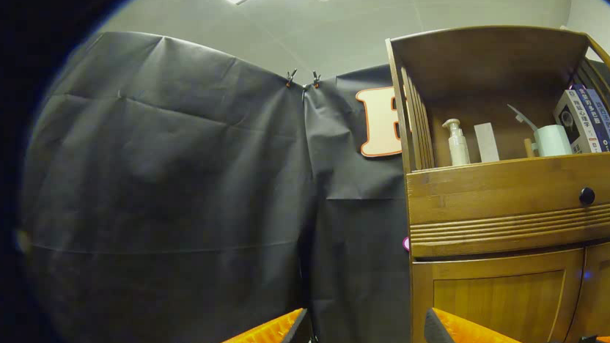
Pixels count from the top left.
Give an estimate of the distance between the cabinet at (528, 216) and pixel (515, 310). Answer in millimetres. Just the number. 167
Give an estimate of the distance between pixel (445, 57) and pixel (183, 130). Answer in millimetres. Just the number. 676
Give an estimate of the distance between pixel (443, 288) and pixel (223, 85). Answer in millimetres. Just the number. 725
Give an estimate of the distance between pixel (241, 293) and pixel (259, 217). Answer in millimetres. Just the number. 217
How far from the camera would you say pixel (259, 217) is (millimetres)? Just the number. 580
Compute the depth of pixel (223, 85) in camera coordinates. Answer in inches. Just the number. 24
